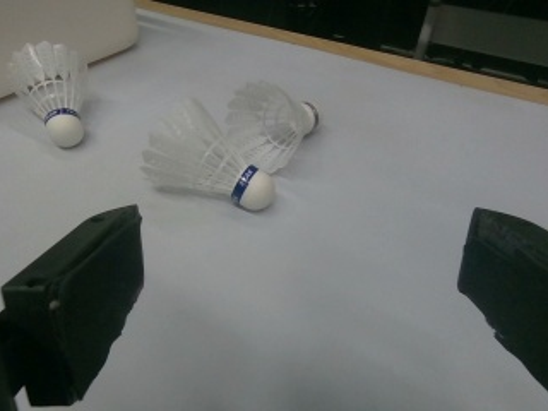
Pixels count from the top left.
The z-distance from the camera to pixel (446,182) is 28 cm.
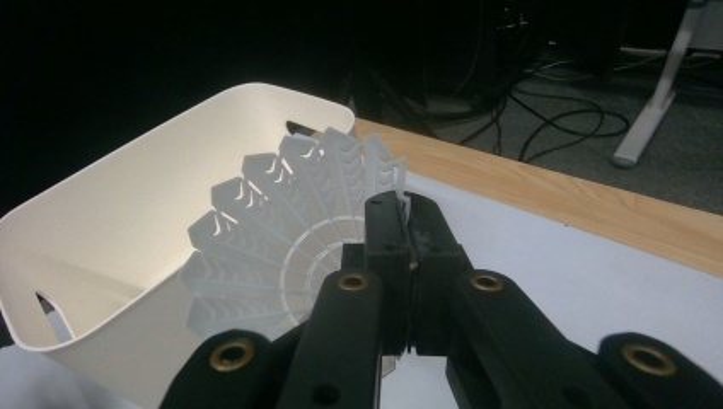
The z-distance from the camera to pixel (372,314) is 6 cm.
